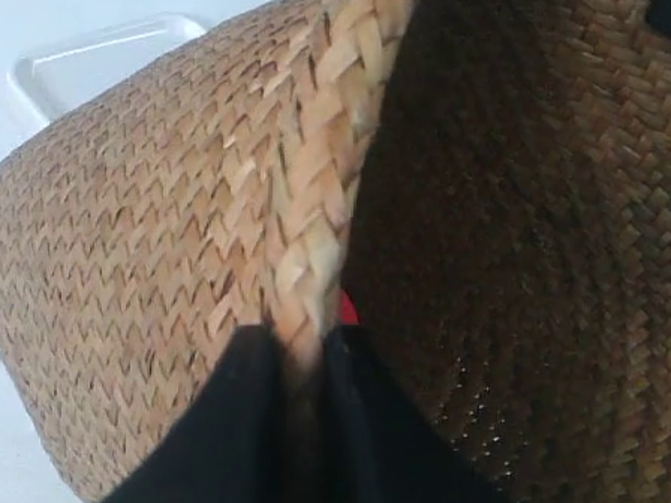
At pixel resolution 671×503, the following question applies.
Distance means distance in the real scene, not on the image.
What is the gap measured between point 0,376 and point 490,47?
1.109 feet

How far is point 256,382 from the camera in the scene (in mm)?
98

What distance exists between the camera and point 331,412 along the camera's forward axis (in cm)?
10.0

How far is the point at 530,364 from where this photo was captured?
0.874 feet

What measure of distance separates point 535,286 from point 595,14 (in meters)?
0.096

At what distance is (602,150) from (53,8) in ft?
1.682

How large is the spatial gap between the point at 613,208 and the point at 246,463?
20.2 cm

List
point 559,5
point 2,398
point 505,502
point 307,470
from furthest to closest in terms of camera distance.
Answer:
point 2,398, point 559,5, point 307,470, point 505,502

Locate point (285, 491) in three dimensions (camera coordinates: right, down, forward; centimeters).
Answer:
(-0.7, 3.4, 10.7)

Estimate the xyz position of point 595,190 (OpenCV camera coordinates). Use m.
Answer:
(0.087, -0.021, 0.254)

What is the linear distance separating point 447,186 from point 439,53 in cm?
5.2

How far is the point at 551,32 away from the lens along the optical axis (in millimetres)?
236

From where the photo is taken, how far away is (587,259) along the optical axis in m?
0.261

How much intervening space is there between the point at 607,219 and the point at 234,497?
0.209 metres

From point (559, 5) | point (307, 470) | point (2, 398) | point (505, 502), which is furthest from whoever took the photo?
point (2, 398)

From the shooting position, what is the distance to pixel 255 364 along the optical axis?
10.3cm

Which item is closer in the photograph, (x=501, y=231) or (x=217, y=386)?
(x=217, y=386)

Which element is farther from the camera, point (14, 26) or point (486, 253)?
point (14, 26)

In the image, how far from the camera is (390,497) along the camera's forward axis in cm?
7.4

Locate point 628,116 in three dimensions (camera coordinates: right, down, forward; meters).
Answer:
(0.093, -0.044, 0.241)

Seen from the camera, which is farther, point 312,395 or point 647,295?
point 647,295

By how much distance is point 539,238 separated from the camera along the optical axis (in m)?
0.268

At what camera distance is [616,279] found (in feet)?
0.847
